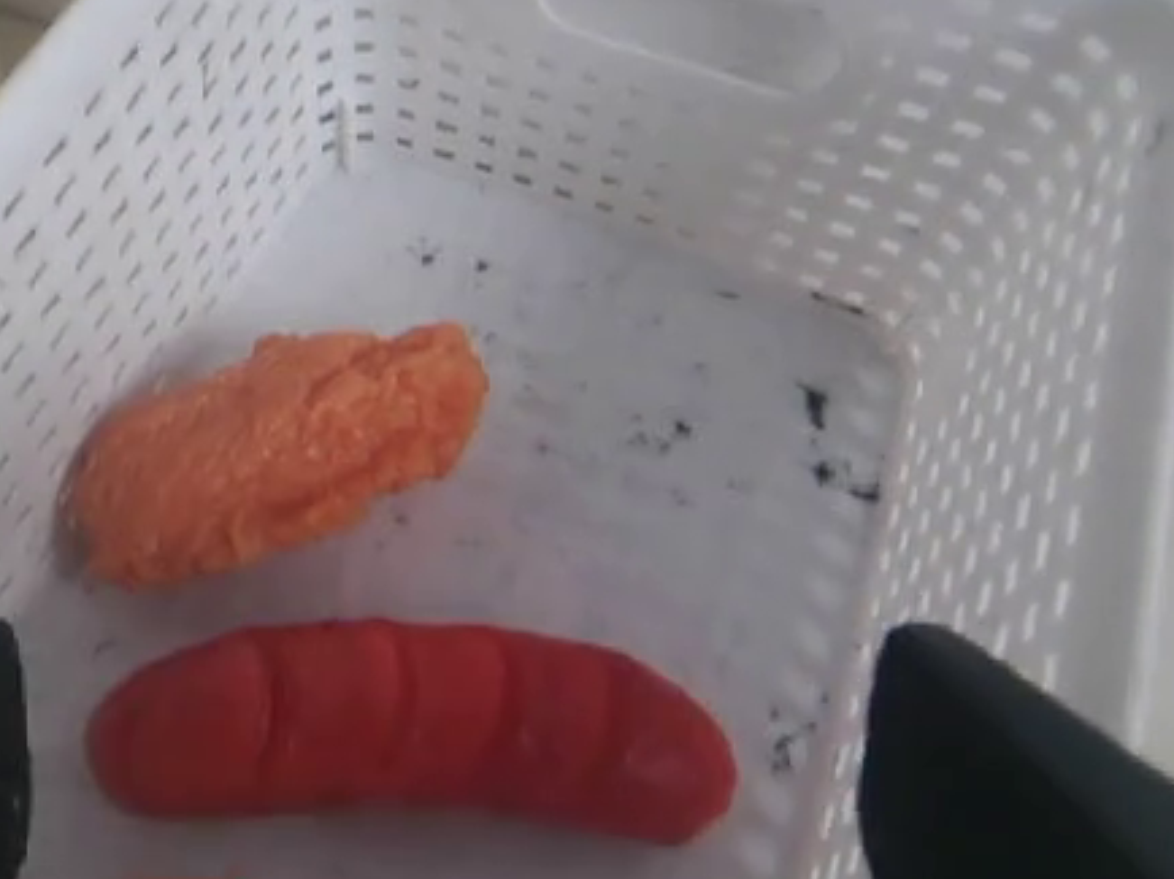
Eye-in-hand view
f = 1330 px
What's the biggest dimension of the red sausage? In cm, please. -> The longest visible dimension of the red sausage is 9.3cm.
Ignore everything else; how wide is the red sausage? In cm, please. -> The real-world width of the red sausage is close to 2.6cm.
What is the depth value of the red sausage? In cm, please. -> The red sausage appears at a camera distance of 18.7cm.
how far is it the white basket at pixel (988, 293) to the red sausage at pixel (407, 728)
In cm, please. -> From the white basket to the red sausage it is 12.3cm.
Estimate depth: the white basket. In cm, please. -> In this image, the depth of the white basket is roughly 22.8cm.
